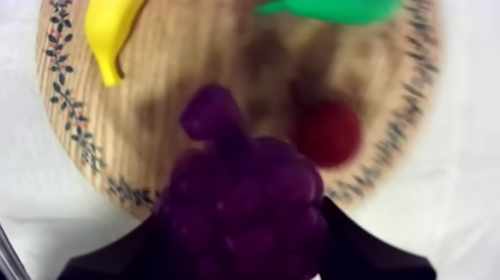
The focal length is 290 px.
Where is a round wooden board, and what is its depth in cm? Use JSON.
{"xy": [149, 74], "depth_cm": 18.0}
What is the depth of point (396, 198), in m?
0.24
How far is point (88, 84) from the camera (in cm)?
17.5
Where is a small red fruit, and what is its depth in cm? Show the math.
Location: (327, 132)
Edge pixels: (310, 110), (348, 160)
Apparent span = sqrt((348 - 310)^2 + (160 - 110)^2) = 63 px
Actual span ≈ 3.9 cm
Distance = focal length * actual span / apparent span = 290 * 3.9 / 63 = 18.0 cm
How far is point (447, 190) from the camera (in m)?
0.24
